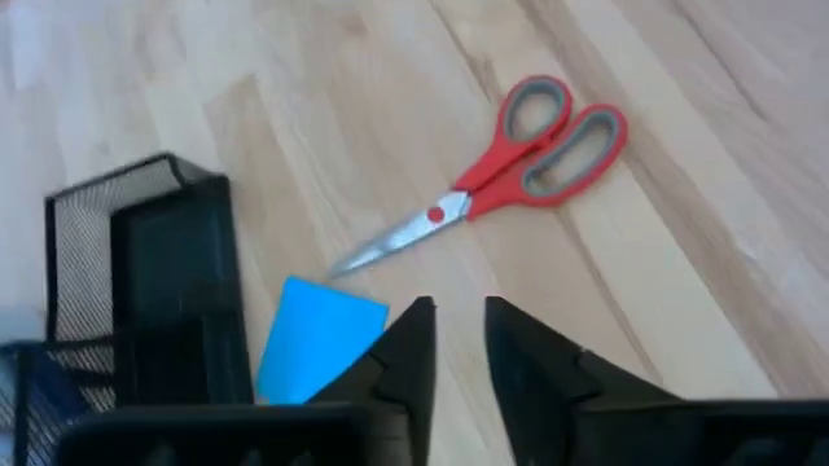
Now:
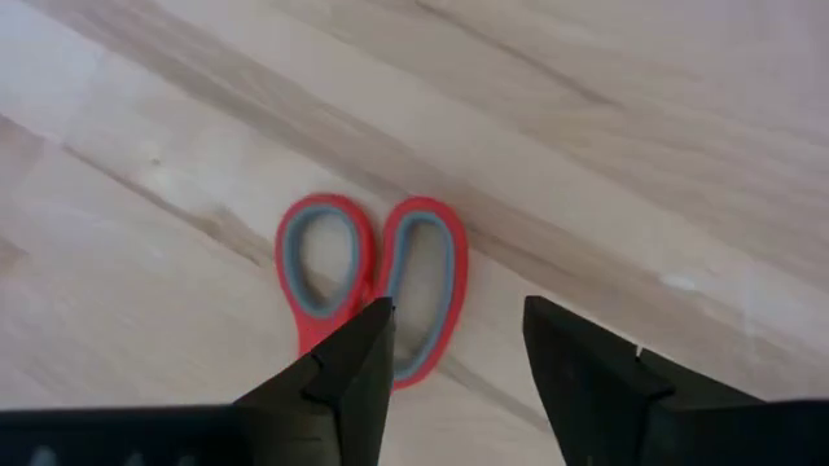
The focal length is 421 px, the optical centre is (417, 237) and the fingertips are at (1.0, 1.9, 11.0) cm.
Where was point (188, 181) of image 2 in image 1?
[478, 37]
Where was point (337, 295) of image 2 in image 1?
[524, 139]
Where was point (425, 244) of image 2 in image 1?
[594, 138]
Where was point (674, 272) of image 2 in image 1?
[744, 239]
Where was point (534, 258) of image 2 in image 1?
[657, 184]
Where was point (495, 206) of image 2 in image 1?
[651, 140]
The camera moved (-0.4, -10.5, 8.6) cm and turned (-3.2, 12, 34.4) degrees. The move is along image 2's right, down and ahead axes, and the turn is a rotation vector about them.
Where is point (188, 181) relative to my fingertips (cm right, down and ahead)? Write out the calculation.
Match in image 1: (478, 37)
Lens distortion: small
Without the rotation = (478, 37) rotated by (3.2, -12, -34.4) degrees = (258, 31)
Parallax in y = 31 - 181 = -150 px
Pixels from centre = 31 - 237 = -206 px
Depth = (focal length × move down - pixels from centre × move ahead) / parallax = (421 × (-10.5) - (-206) × 8.6) / (-150) = (-4420.5 - (-1771.6)) / (-150) = -2648.9 / (-150) = 17.7 cm
Right of the camera = (x - centre x) × depth / focal length = (188 - 417) × 17.7 / 421 = -9.6 cm
Down from the camera = (y - centre y) × depth / focal length = (181 - 237) × 17.7 / 421 = -2.4 cm
Offset = (right, down, depth) - fingertips = (-9.6, -2.4, 17.7) - (1.0, 1.9, 11.0) = (-10.6, -4.3, 6.7) cm
Is that point where the fingertips would close? no
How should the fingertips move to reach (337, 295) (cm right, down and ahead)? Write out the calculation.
Match in image 1: (524, 139)
Lens distortion: small
Without the rotation = (524, 139) rotated by (3.2, -12, -34.4) degrees = (359, 99)
Parallax in y = 99 - 295 = -196 px
Pixels from centre = 99 - 237 = -138 px
Depth = (focal length × move down - pixels from centre × move ahead) / parallax = (421 × (-10.5) - (-138) × 8.6) / (-196) = (-4420.5 - (-1186.8)) / (-196) = -3233.7 / (-196) = 16.5 cm
Right of the camera = (x - centre x) × depth / focal length = (337 - 417) × 16.5 / 421 = -3.1 cm
Down from the camera = (y - centre y) × depth / focal length = (295 - 237) × 16.5 / 421 = 2.3 cm
Offset = (right, down, depth) - fingertips = (-3.1, 2.3, 16.5) - (1.0, 1.9, 11.0) = (-4.1, 0.4, 5.5) cm
Is that point where the fingertips would close? no
